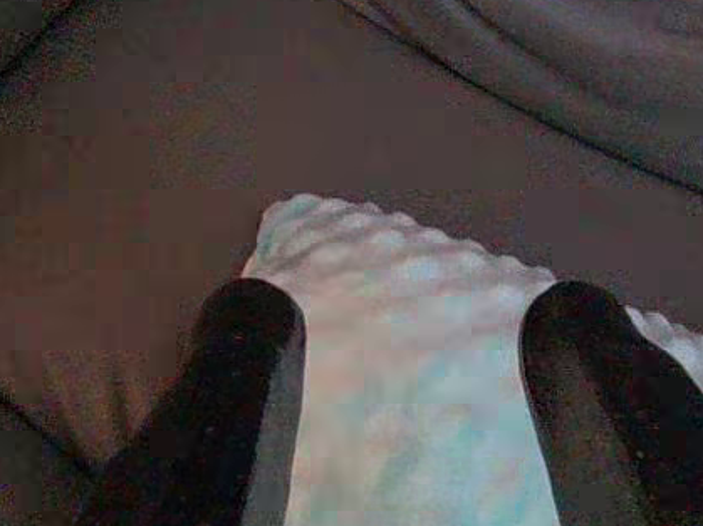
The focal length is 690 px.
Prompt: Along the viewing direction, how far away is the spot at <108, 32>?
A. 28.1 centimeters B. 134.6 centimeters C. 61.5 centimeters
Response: A

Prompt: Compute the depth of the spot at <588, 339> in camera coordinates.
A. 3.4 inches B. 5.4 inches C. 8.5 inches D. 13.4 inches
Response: A

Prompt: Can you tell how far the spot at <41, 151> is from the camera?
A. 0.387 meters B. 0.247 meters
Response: B

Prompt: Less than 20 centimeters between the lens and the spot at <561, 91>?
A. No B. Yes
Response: A

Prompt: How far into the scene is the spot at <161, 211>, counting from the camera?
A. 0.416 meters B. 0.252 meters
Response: B

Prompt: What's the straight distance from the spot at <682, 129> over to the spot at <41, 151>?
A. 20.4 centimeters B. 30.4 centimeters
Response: B

